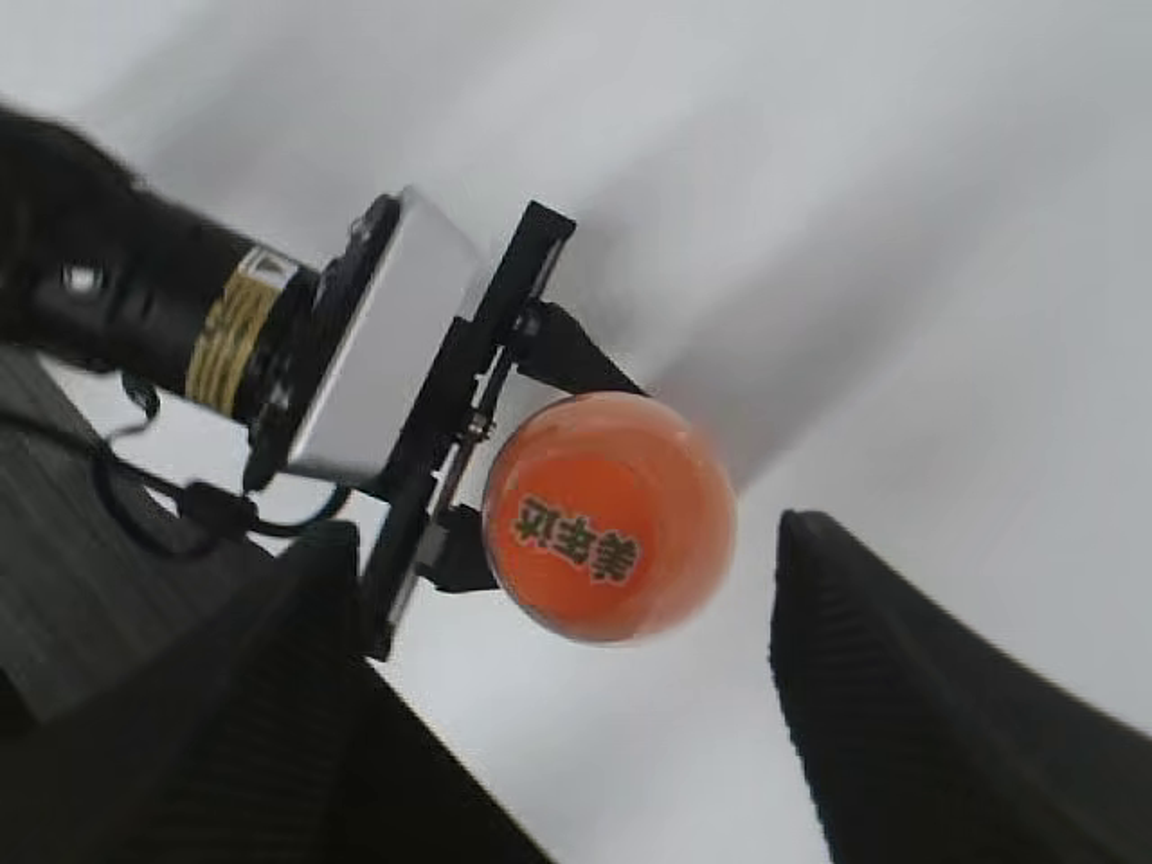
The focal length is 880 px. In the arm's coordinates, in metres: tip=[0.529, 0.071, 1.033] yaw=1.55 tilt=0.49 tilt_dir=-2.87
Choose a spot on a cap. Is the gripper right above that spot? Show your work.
Cap: at (611, 519)
Where the gripper would land: (594, 555)
Offset right in the picture ≈ 0.003 m
Offset up in the picture ≈ 0.006 m
Picture right, in the arm's axes = (cos(yaw), sin(yaw)) = (cos(1.55), sin(1.55)) = (0.021, 1.000)
Picture up, in the arm's axes = (-sin(yaw), cos(yaw)) = (-1.000, 0.021)
Move = offset right × picture right + offset up × picture up = 0.003 × (0.021, 1.000) + 0.006 × (-1.000, 0.021) = (-0.006, 0.003) m
Goal = tip + move = (0.529, 0.071) + (-0.006, 0.003) = (0.523, 0.074) m
Length of the move = √((-0.006)² + 0.003²) = 0.007 m
Lined up (within 0.02 m)? 0.007 < 0.02, so yes
